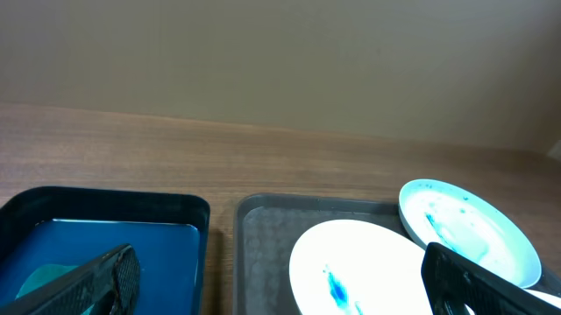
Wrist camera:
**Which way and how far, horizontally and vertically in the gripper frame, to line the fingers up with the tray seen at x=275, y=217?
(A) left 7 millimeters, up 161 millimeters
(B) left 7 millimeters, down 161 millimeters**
B

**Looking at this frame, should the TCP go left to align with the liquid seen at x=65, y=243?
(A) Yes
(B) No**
A

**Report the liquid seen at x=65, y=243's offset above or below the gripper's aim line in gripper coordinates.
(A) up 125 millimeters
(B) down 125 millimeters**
B

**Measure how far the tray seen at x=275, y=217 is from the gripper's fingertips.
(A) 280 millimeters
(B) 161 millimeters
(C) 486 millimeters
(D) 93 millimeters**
A

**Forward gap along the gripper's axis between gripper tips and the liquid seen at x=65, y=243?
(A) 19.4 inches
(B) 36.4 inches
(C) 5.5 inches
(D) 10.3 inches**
C

